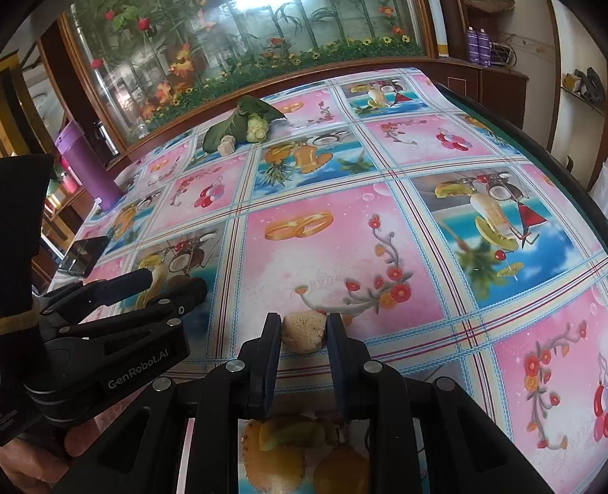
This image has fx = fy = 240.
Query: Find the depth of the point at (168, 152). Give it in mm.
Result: About 438 millimetres
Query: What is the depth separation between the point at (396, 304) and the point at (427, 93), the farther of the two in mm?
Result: About 196 millimetres
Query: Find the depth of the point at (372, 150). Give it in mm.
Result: About 240 millimetres
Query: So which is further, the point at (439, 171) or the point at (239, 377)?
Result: The point at (439, 171)
